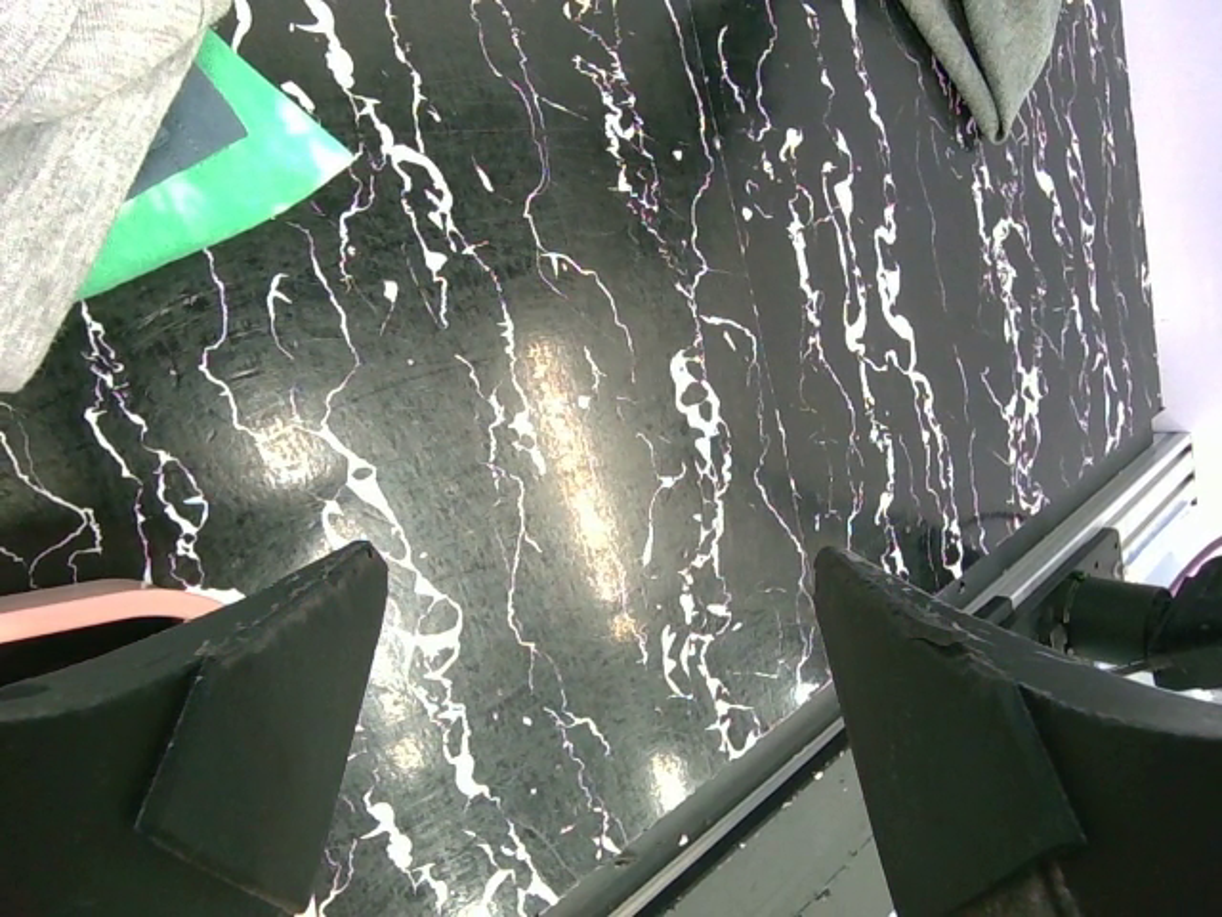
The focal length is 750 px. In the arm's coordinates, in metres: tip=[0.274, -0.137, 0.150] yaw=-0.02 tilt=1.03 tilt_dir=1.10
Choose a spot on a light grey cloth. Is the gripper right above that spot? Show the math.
Light grey cloth: pixel (90, 67)
Going straight down, the gripper lands at: (373, 522)
Error right in the image ≈ -0.086 m
Error up in the image ≈ 0.108 m
Image right, in the arm's axes = (cos(yaw), sin(yaw)) = (cos(-0.02), sin(-0.02)) = (1.000, -0.020)
Image up, in the arm's axes = (-sin(yaw), cos(yaw)) = (0.020, 1.000)
Move = error right × image right + error up × image up = -0.086 × (1.000, -0.020) + 0.108 × (0.020, 1.000) = (-0.084, 0.110) m
New position = tip + move = (0.274, -0.137) + (-0.084, 0.110) = (0.190, -0.027) m
Distance to move = √((-0.084)² + 0.110²) = 0.138 m
Lined up (within 0.02 m)? 0.138 ≥ 0.02, so no
